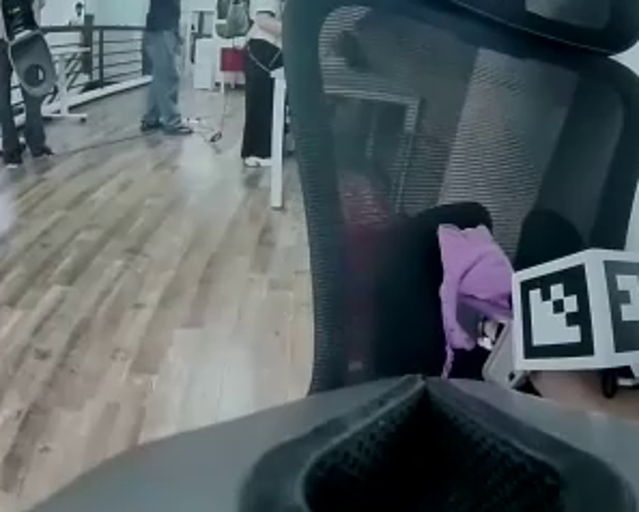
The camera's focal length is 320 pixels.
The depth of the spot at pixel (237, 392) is 963 millimetres.
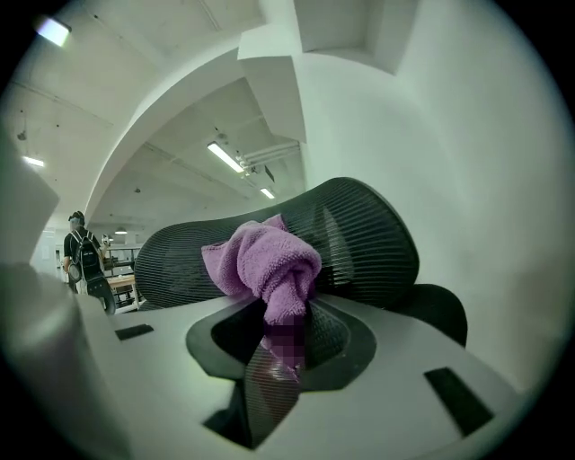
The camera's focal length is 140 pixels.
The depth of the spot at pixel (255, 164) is 2865 millimetres.
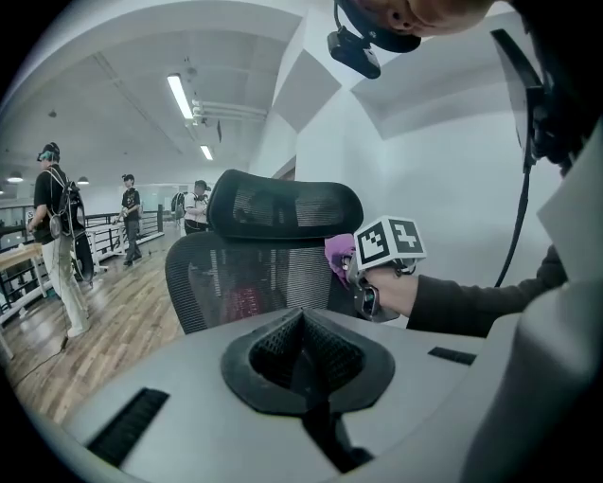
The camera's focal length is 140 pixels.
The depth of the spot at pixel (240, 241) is 290 millimetres.
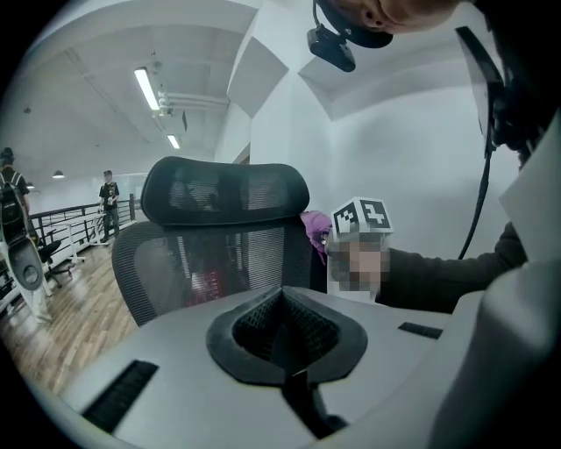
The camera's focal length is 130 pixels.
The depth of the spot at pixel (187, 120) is 2337 millimetres.
